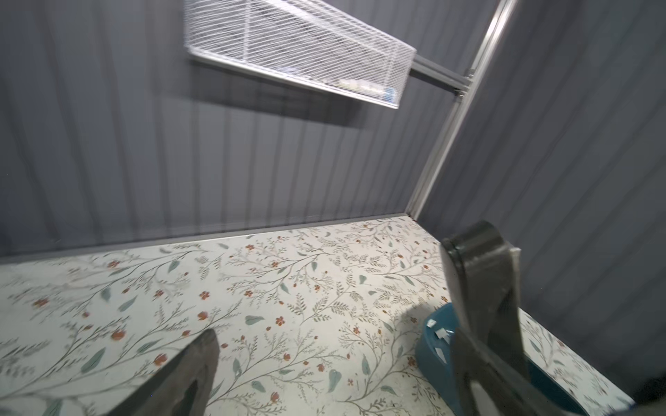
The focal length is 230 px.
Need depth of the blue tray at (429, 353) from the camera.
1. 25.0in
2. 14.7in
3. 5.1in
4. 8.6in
2.
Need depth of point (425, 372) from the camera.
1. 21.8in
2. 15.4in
2.
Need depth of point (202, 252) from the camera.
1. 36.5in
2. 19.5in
2.
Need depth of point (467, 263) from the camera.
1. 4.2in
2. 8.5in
1.
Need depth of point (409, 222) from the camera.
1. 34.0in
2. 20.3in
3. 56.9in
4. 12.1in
1.
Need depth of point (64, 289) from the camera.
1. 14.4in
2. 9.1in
1.
